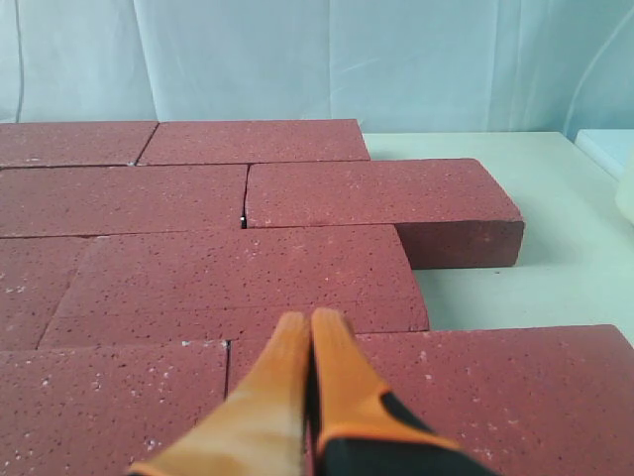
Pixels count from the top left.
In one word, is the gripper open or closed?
Closed
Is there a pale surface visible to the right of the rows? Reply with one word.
Yes
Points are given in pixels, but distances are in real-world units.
Can you estimate how far point (241, 332) is from point (221, 149)? Use a full sentence.
As the crow flies, point (221, 149) to point (241, 332) is 10.7 inches.
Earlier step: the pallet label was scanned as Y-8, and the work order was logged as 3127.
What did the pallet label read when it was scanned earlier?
The pallet label read Y-8.
Quick check: how far is point (337, 217) from the front-row bricks at (495, 388)? Use a full sentence.
The direct distance between point (337, 217) and the front-row bricks at (495, 388) works out to 7.4 inches.
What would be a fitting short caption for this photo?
Gripper above rows of red bricks
Okay, point (378, 384) versus point (337, 217): which one's closer to the camera? Use a full sentence.
Checking point (378, 384) against point (337, 217), the one with less depth is point (378, 384).
